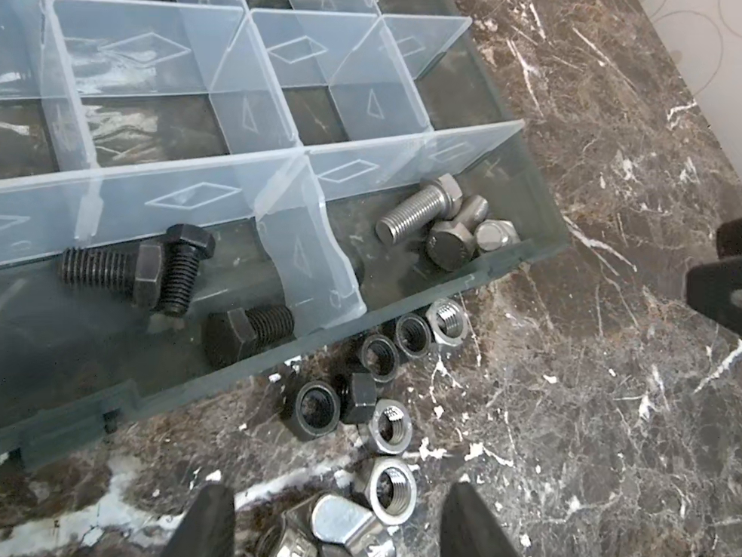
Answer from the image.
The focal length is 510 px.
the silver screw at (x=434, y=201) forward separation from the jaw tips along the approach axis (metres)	0.185
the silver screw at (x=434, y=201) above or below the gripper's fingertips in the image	above
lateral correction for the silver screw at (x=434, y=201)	right
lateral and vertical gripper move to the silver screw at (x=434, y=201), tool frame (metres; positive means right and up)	0.055, -0.022
